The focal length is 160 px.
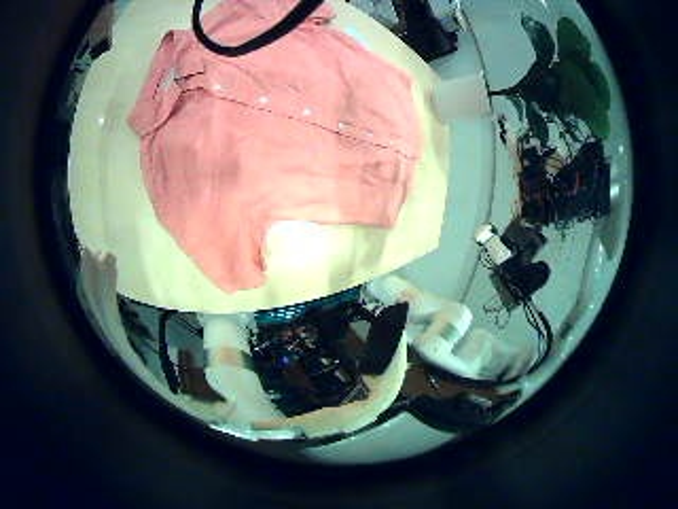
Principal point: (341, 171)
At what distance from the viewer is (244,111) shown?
215 millimetres

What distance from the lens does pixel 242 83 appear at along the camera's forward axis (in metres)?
0.209

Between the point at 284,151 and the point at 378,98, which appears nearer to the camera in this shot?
the point at 284,151

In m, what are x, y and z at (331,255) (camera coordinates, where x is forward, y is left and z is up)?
(0.320, 0.022, -0.179)

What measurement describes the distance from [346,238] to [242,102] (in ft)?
1.078

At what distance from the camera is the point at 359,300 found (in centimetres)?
43.4

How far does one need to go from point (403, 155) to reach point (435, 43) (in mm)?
1234

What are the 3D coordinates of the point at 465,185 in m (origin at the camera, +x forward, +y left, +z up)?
(0.895, -0.818, -0.090)

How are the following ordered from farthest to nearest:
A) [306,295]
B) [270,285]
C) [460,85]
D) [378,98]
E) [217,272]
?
[460,85]
[378,98]
[306,295]
[270,285]
[217,272]

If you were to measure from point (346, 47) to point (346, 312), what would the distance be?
753 millimetres

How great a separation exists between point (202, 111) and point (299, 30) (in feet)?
0.798

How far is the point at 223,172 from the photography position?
7.99 inches

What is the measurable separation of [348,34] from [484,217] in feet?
3.826

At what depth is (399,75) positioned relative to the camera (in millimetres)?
422

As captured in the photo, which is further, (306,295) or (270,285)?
(306,295)

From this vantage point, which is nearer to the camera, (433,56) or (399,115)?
(399,115)

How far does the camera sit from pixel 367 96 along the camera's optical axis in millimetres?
353

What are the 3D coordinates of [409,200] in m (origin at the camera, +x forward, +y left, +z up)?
(0.464, -0.209, -0.087)

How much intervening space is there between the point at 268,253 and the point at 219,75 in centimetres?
30.7

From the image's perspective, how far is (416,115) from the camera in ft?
1.540

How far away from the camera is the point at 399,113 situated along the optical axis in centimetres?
42.0

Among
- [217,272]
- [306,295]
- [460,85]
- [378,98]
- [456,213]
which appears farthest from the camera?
[456,213]

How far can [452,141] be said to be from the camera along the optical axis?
3.210 ft
